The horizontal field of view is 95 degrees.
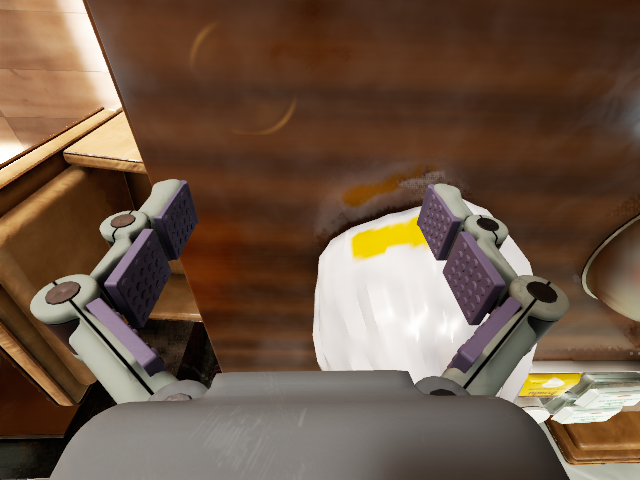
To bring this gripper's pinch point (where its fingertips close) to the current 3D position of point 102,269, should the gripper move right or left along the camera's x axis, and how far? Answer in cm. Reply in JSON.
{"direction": "left", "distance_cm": 6.0}

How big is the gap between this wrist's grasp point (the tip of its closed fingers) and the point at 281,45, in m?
0.220

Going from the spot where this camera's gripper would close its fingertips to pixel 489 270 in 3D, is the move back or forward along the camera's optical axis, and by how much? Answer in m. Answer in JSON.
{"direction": "back", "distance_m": 0.046}

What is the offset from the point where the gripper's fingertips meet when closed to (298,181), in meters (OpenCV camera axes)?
(-0.022, -0.056, 0.234)

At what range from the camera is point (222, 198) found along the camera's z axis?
38.6 cm

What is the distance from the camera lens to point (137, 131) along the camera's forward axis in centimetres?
32.7

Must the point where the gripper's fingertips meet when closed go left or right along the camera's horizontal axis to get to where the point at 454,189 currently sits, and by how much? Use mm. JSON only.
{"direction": "right", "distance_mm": 63}

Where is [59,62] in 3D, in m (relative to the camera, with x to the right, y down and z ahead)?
(-0.819, -0.558, 0.928)

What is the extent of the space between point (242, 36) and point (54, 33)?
1033 mm

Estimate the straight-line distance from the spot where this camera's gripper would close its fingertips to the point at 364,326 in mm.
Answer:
212

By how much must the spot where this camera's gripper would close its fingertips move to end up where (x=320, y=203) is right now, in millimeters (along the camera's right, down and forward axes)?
(5, -31, 256)

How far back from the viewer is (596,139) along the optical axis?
349 millimetres

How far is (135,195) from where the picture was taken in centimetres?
71.5

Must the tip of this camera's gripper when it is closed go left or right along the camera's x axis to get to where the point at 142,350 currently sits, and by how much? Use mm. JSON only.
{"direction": "left", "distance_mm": 36}

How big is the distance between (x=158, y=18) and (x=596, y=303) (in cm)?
79.5

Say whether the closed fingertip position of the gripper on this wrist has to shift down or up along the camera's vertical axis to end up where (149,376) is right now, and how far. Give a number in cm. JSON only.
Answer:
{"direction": "down", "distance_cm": 5.0}

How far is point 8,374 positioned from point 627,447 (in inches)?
93.01

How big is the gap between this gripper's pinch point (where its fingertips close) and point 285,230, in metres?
0.288

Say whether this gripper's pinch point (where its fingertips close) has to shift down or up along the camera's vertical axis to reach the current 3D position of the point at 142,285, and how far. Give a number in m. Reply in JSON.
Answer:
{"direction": "down", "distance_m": 0.033}

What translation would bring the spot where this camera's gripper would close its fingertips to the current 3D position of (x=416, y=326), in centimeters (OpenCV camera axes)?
(9.9, 10.3, 15.1)
